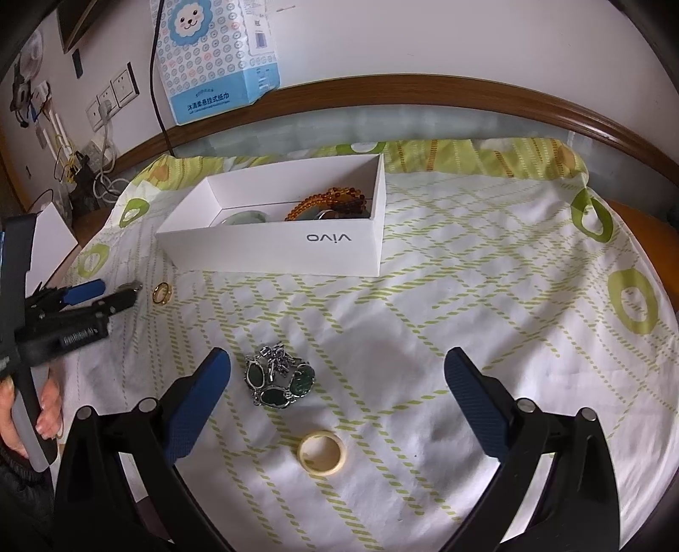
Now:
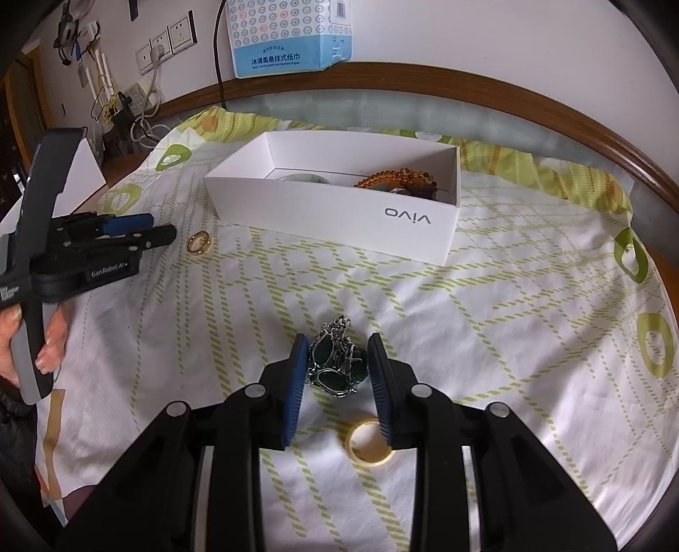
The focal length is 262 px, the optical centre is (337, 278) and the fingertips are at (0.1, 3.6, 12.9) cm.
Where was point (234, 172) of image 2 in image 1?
[181, 224]
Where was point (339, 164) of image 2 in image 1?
[278, 194]
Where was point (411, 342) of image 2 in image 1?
[350, 355]
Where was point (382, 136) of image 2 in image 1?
[313, 160]
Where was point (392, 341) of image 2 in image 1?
[331, 356]
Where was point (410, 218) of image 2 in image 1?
[331, 240]
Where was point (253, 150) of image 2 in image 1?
[196, 198]
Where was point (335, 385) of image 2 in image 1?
[277, 401]
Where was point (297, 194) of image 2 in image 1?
[235, 236]
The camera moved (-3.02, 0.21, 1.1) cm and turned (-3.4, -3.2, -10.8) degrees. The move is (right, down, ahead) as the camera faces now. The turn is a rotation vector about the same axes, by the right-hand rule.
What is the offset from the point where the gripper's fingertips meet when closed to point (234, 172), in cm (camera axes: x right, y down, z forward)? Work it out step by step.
Match in image 1: (181, 224)
Lens distortion: too large to triangulate
Depth by eye ≈ 20.4 cm
Right of the camera ≈ -9.1 cm
Down from the camera ≈ -9.3 cm
Offset = (right, down, depth) - fingertips = (-9.1, -9.3, 20.4) - (0.1, 3.6, 12.9) = (-9.2, -12.9, 7.5) cm
Would the fingertips close on that exact spot? no
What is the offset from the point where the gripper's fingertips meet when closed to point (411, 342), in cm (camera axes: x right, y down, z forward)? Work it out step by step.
Match in image 1: (350, 355)
Lens distortion: small
Corrected for the turn = (350, 355) rotated by (3.4, 3.2, 10.8) degrees = (351, 341)
Shift in x = 351 - 411 = -60 px
Pixels from centre = 351 - 337 = 14 px
Depth = (focal length × move right - pixels from centre × move ahead) / shift = (262 × (-3.02) - 14 × 1.1) / (-60) = (-791.24 - 15.4) / (-60) = -806.64 / (-60) = 13.4 cm
Right of the camera ≈ 4.0 cm
Down from the camera ≈ 3.4 cm
Offset = (right, down, depth) - fingertips = (4.0, 3.4, 13.4) - (0.1, 3.6, 12.9) = (3.9, -0.2, 0.5) cm
Would the fingertips close on that exact spot? maybe
